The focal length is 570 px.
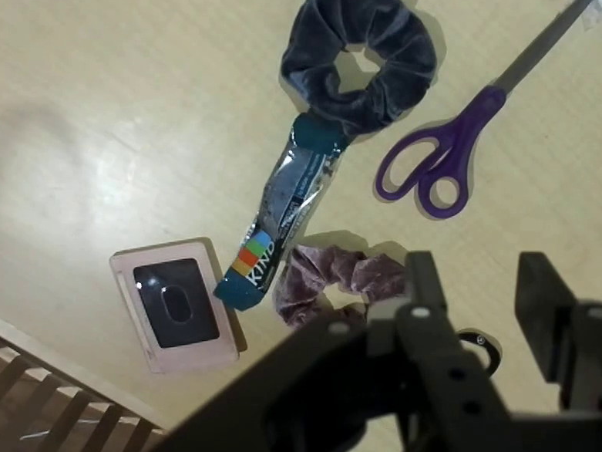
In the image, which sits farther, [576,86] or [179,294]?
[179,294]

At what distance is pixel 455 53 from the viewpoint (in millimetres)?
386

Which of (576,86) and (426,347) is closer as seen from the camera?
(426,347)

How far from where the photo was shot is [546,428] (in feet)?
0.292

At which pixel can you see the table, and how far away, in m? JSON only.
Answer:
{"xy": [189, 136], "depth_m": 0.431}

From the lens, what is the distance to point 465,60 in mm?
387

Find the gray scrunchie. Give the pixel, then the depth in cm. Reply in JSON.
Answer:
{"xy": [408, 58], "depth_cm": 37.5}

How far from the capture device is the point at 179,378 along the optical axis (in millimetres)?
517

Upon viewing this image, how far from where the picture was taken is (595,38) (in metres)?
0.371

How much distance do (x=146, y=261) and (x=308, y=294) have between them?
13.1cm

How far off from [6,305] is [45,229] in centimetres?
8.4

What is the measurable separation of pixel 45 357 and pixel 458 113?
0.406 metres

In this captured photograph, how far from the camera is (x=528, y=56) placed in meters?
0.376

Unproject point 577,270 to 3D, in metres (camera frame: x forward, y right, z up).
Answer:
(0.441, 0.228, -0.036)

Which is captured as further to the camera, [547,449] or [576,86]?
[576,86]

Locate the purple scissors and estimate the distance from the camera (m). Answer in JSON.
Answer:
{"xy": [482, 109], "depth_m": 0.386}

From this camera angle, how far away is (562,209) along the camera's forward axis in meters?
0.422

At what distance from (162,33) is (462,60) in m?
0.206

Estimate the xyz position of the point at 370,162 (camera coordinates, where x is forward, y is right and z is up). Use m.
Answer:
(0.423, 0.052, 0.048)

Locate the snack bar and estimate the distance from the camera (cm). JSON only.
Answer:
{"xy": [287, 195], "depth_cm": 42.4}

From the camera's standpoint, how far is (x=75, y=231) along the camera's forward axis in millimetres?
471
